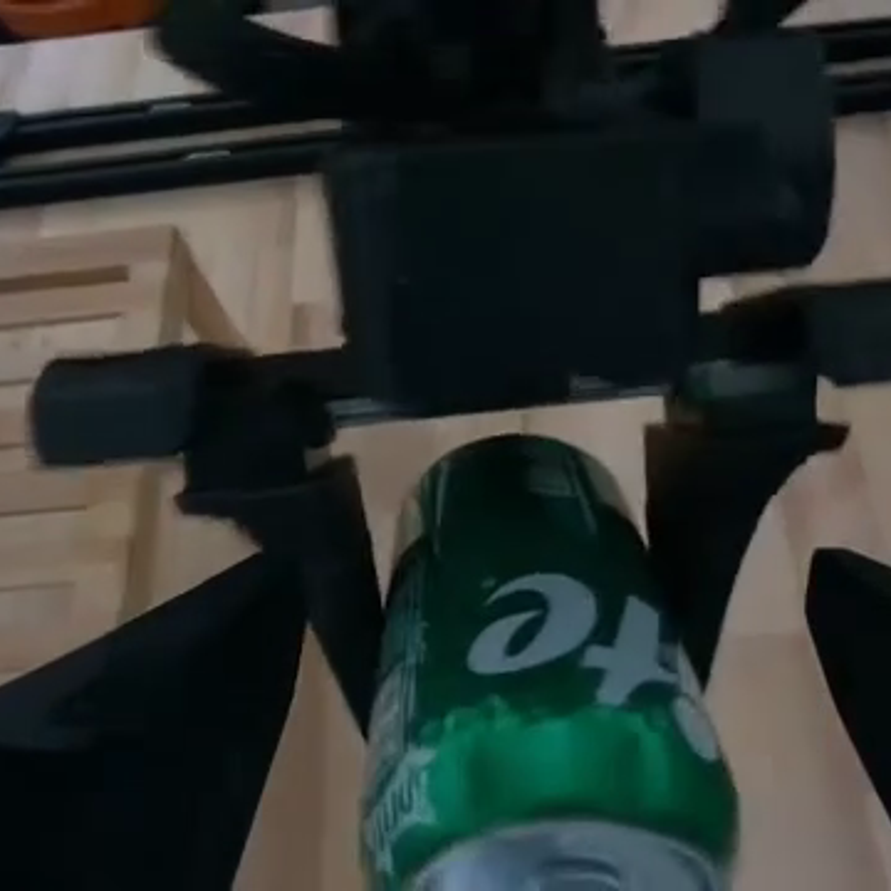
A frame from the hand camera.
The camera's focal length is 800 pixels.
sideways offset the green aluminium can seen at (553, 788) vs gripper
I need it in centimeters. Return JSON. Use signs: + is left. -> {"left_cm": 0.3}
